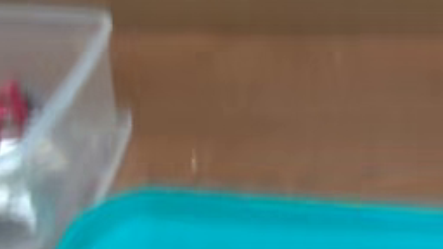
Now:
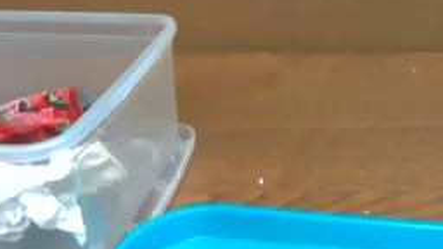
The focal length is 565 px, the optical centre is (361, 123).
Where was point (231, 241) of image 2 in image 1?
[168, 221]
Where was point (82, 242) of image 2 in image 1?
[33, 230]
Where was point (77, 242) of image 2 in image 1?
[28, 231]
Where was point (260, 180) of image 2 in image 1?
[193, 161]
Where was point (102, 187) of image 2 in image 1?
[48, 178]
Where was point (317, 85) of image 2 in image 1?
[246, 67]
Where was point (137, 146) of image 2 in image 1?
[77, 134]
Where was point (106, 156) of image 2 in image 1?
[52, 151]
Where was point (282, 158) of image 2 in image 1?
[214, 141]
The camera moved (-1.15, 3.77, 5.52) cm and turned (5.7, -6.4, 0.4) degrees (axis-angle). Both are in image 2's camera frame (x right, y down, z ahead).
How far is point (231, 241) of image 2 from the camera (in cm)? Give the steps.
In image 1: (168, 221)
Lens distortion: small
With the camera's turn undone = (168, 221) rotated by (-5.7, 6.4, -0.4) degrees = (234, 277)
Shift in y = 277 - 241 = 36 px
Pixels from centre = 277 - 123 = 154 px
Depth = (focal length · move down - pixels from centre · move ahead) / shift = (565 · 3.77 - 154 · 5.52) / 36 = (2130.05 - 850.08) / 36 = 1279.97 / 36 = 35.6 cm
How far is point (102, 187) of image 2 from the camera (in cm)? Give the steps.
In image 1: (48, 178)
Lens distortion: small
With the camera's turn undone = (48, 178) rotated by (-5.7, 6.4, -0.4) degrees = (123, 233)
Shift in y = 233 - 187 = 46 px
Pixels from centre = 233 - 123 = 110 px
Depth = (focal length · move down - pixels from centre · move ahead) / shift = (565 · 3.77 - 110 · 5.52) / 46 = (2130.05 - 607.2) / 46 = 1522.85 / 46 = 33.1 cm
